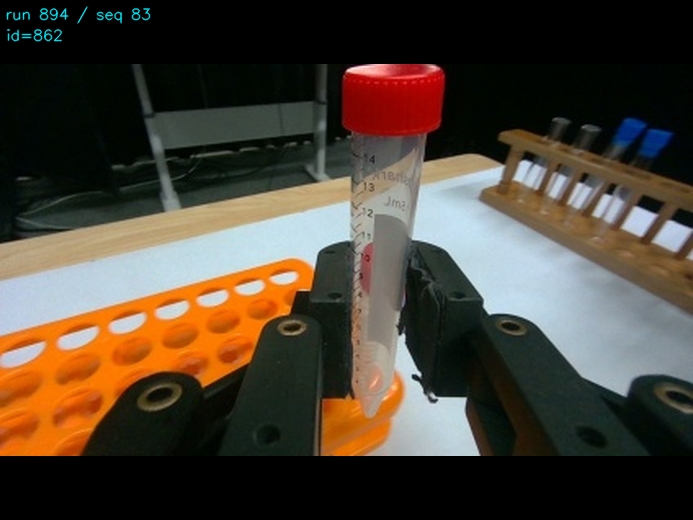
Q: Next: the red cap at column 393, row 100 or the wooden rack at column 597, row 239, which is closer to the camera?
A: red cap
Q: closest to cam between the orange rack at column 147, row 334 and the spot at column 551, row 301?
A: orange rack at column 147, row 334
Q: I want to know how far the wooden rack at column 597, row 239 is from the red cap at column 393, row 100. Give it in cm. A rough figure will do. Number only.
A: 38
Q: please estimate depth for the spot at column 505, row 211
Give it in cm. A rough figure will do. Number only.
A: 42
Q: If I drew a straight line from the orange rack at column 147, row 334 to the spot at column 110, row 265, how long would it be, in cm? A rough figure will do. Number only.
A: 15
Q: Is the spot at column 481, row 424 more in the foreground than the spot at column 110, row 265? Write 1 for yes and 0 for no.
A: 1
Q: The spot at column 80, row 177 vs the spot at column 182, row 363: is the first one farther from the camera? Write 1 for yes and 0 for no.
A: 1
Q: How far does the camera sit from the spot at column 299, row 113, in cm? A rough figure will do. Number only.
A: 172
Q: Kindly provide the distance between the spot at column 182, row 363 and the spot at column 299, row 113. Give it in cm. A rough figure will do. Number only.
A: 173
